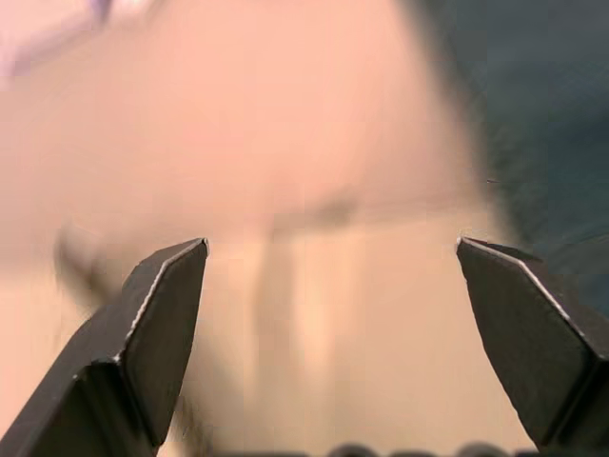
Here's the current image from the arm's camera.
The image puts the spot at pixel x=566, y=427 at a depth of 2.5 inches.
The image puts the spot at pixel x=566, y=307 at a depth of 2.6 inches.
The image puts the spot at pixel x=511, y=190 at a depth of 5.9 inches.
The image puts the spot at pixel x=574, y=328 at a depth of 2.4 inches.
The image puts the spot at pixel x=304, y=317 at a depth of 6.1 inches.
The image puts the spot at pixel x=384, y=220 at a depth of 6.5 inches.
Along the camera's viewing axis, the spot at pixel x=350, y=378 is 5.4 inches out.
